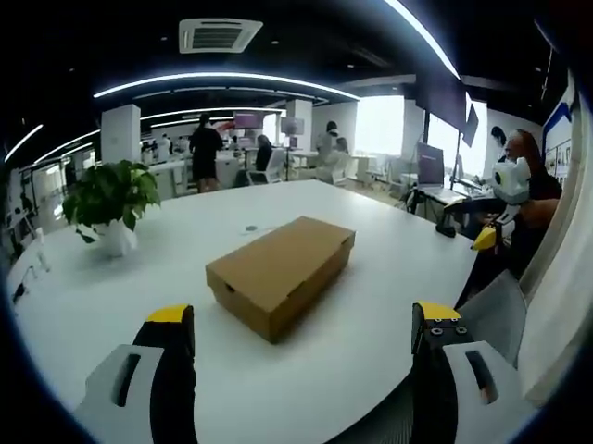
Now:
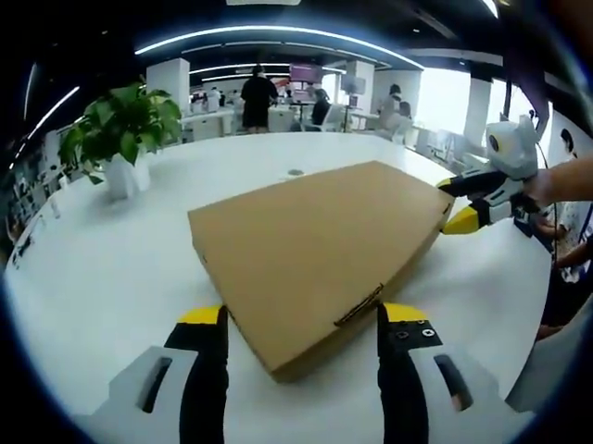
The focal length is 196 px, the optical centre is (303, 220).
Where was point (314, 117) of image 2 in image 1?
[258, 163]
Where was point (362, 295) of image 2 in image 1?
[295, 286]
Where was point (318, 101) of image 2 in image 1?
[261, 147]
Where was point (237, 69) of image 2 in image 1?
[184, 115]
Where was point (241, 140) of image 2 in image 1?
[201, 198]
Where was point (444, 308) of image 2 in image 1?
[360, 298]
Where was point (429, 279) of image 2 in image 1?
[348, 284]
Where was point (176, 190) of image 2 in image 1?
[165, 248]
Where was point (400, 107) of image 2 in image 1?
[337, 143]
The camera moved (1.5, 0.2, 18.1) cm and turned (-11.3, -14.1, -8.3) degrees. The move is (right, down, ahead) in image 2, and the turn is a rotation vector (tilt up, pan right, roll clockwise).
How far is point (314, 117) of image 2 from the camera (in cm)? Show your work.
Same point in image 1: (258, 163)
Lens distortion: too large to triangulate
Estimated depth: about 249.1 cm
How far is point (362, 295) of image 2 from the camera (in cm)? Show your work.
Same point in image 1: (295, 286)
Lens distortion: too large to triangulate
Estimated depth: about 9.6 cm
